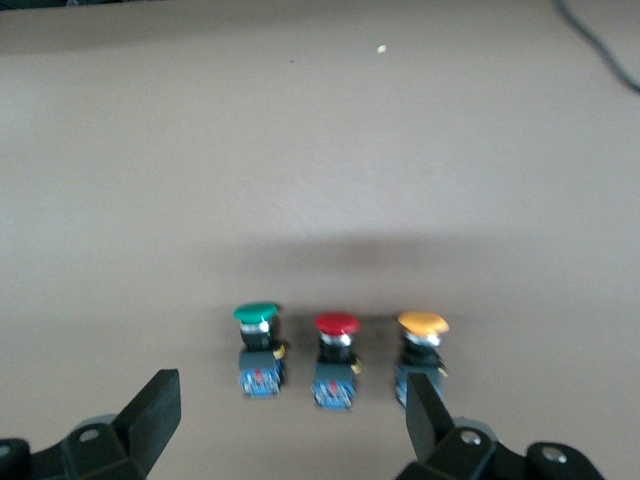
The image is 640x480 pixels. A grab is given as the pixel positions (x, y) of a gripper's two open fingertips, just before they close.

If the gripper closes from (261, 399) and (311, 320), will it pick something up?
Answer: No

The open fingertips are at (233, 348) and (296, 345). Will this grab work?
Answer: Yes

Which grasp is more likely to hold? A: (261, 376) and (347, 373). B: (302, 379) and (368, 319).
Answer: B

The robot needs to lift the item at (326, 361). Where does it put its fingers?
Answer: [[305, 355], [371, 359]]

